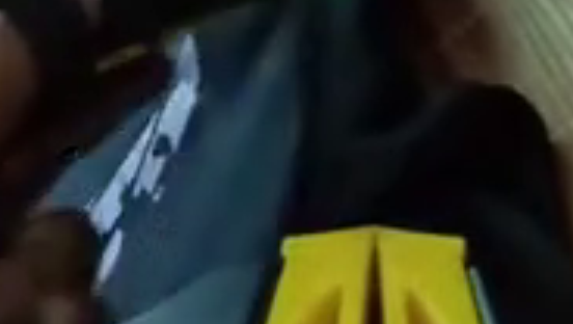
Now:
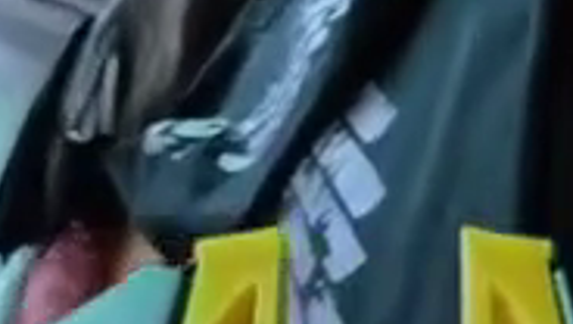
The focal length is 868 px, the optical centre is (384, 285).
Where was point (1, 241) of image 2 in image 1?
out of view
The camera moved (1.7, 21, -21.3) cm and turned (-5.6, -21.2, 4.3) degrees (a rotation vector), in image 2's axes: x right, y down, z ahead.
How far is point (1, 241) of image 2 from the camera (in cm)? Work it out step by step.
Match in image 1: out of view, so can't triangulate
Depth by eye ~ 131.3 cm
